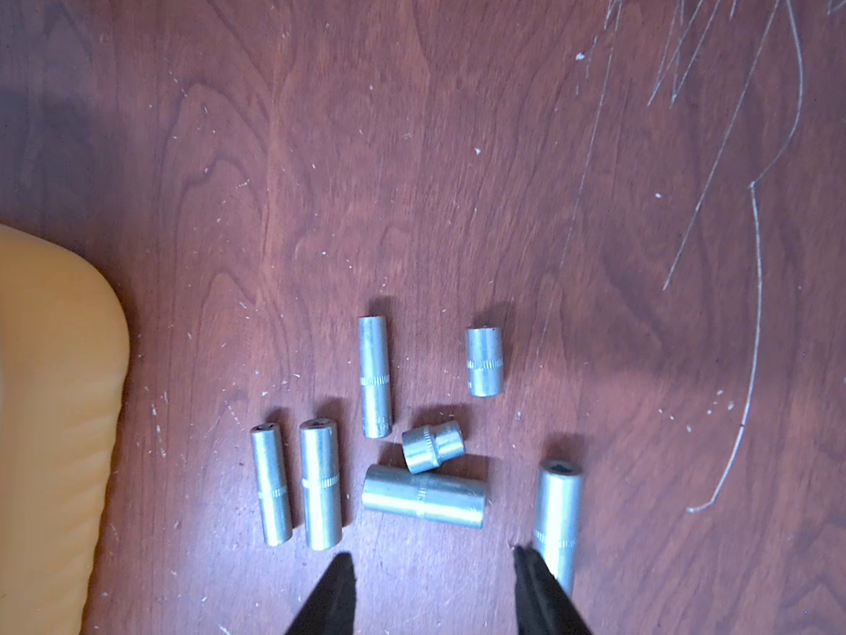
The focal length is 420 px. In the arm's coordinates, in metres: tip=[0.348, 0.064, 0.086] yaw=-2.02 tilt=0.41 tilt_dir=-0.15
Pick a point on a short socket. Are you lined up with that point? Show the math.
Short socket: pixel (433, 446)
Where the gripper would land: (470, 461)
Offset right in the picture ~ -0.013 m
Offset up in the picture ~ 0.009 m
Picture right, in the arm's axes = (cos(yaw), sin(yaw)) = (cos(-2.02), sin(-2.02)) = (-0.434, -0.901)
Picture up, in the arm's axes = (-sin(yaw), cos(yaw)) = (0.901, -0.434)
Move = offset right * picture right + offset up * picture up = -0.013 * (-0.434, -0.901) + 0.009 * (0.901, -0.434) = (0.014, 0.008) m
Target = tip + move = (0.348, 0.064) + (0.014, 0.008) = (0.362, 0.072) m
Length of the move = sqrt(0.014**2 + 0.008**2) = 0.016 m
Lined up (within 0.02 m)? 0.016 < 0.02, so yes
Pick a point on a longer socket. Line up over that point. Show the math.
Longer socket: pixel (371, 327)
Where the gripper would land: (470, 461)
Offset right in the picture ~ -0.038 m
Offset up in the picture ~ 0.051 m
Picture right, in the arm's axes = (cos(yaw), sin(yaw)) = (cos(-2.02), sin(-2.02)) = (-0.434, -0.901)
Picture up, in the arm's axes = (-sin(yaw), cos(yaw)) = (0.901, -0.434)
Move = offset right * picture right + offset up * picture up = -0.038 * (-0.434, -0.901) + 0.051 * (0.901, -0.434) = (0.062, 0.012) m
Target = tip + move = (0.348, 0.064) + (0.062, 0.012) = (0.410, 0.076) m
Length of the move = sqrt(0.062**2 + 0.012**2) = 0.063 m
Lined up before moving (within 0.02 m)? 0.063 >= 0.02, so no
